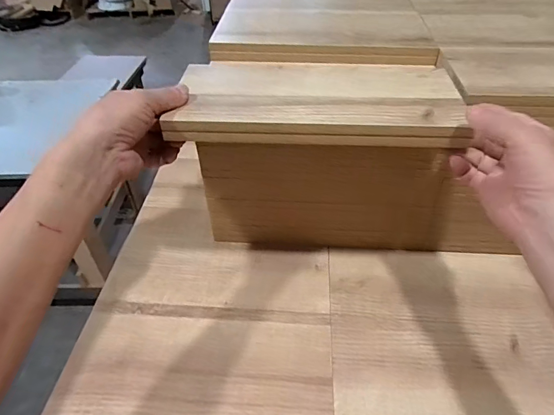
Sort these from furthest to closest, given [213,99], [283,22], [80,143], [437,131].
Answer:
[283,22] → [213,99] → [437,131] → [80,143]

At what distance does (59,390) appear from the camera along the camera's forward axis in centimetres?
45.3

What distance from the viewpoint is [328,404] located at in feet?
1.396

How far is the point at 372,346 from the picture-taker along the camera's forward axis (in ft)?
1.550

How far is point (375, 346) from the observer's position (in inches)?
18.59

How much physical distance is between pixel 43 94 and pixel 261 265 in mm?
1815

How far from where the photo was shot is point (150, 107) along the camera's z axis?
0.381 metres

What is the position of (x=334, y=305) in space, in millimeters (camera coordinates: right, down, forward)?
(75, 127, 521)

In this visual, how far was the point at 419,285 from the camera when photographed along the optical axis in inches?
20.99

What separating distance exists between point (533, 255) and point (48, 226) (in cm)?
37.4

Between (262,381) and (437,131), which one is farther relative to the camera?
(262,381)

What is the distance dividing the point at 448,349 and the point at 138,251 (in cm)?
43.0

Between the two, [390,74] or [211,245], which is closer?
[390,74]

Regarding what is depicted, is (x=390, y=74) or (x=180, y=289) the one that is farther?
(x=180, y=289)

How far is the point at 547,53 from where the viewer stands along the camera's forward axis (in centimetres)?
49.4

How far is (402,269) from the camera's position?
0.557m

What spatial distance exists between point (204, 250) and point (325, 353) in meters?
0.239

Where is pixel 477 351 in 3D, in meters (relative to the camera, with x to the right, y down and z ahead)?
(0.232, 0.167, 0.466)

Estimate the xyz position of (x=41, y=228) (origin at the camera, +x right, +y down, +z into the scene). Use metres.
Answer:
(-0.180, 0.016, 0.311)

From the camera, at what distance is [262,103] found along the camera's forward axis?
41.5 centimetres

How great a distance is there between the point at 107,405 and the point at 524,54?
2.071ft

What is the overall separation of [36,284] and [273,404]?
10.28 inches

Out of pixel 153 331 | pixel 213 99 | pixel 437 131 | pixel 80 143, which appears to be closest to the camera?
pixel 80 143
